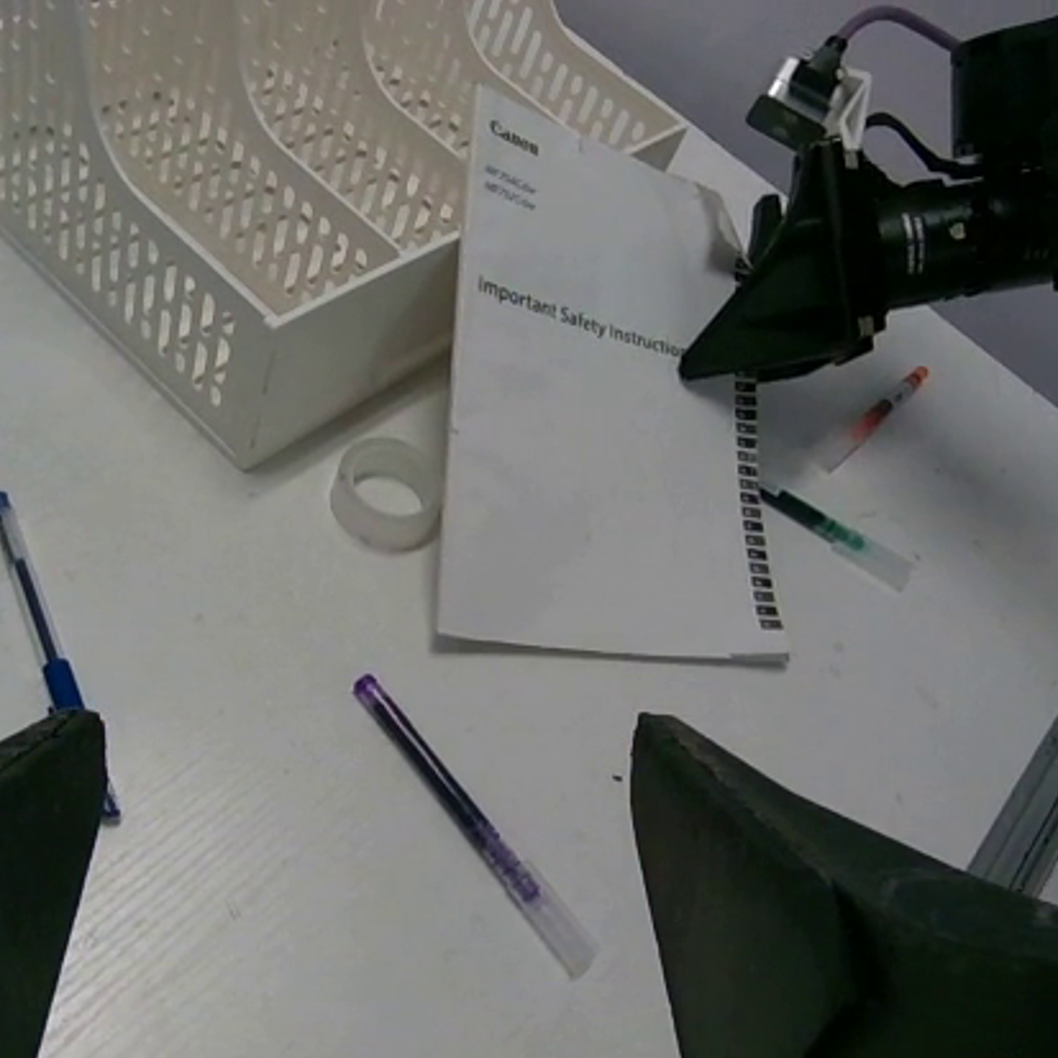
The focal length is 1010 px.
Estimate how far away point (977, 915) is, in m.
0.074
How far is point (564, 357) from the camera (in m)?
0.479
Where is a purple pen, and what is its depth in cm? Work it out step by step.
Position in the image: (539, 905)
Opposite edges: (365, 678), (587, 966)
Span in the image = √((587 - 365)² + (966 - 678)²) = 364 px
True span ≈ 14.2 cm
Depth = focal length · true span / span in the image = 1010 · 14.2 / 364 = 39.4 cm
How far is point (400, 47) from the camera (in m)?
0.537
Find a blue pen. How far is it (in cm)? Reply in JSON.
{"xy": [55, 669], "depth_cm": 38.1}
